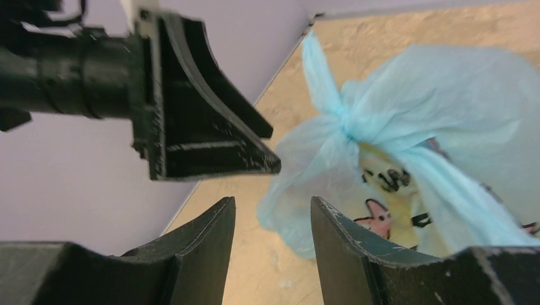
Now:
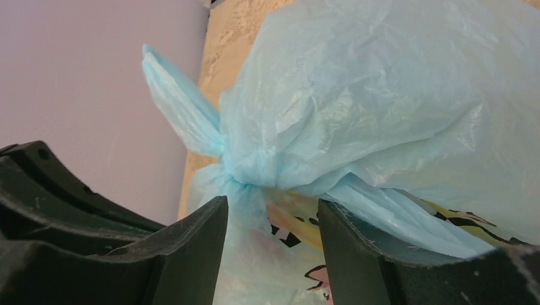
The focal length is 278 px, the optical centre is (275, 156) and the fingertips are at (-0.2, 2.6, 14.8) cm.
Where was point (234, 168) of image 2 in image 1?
[348, 121]
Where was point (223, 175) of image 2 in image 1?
[336, 124]
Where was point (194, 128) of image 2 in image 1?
[324, 92]
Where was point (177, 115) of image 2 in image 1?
[315, 81]
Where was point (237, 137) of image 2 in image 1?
[361, 104]
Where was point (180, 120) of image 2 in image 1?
[316, 85]
